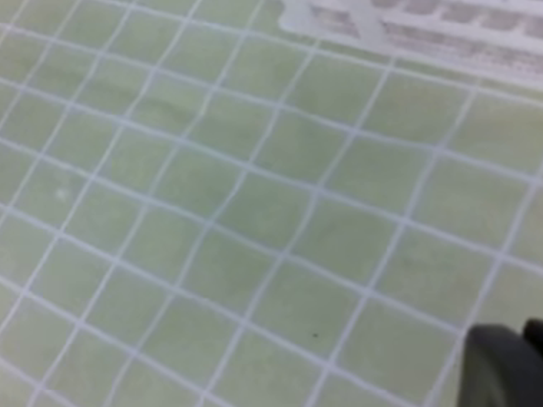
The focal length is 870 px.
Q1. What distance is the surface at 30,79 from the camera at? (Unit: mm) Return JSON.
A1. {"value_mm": 576}

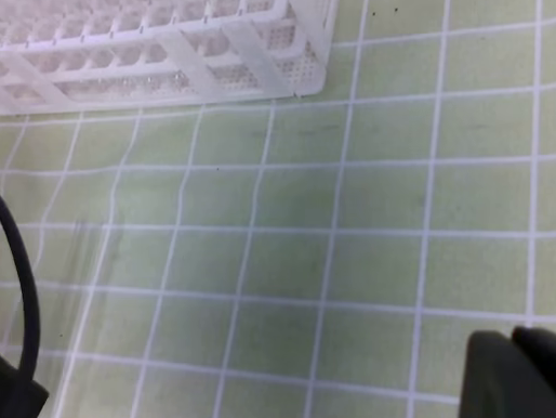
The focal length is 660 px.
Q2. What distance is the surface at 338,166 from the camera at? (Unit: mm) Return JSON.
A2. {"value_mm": 362}

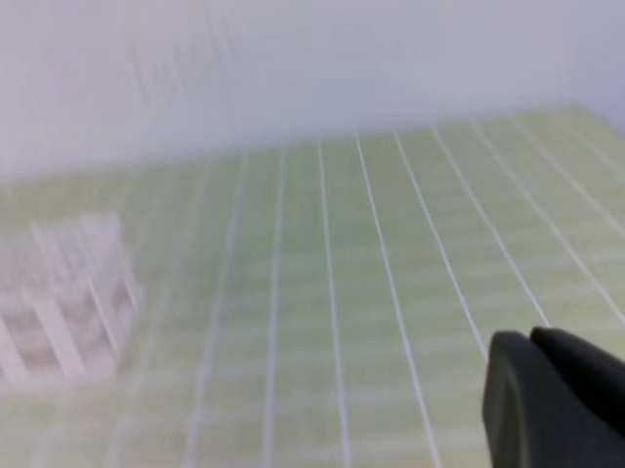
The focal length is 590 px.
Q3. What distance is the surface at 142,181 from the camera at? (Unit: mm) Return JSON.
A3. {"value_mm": 748}

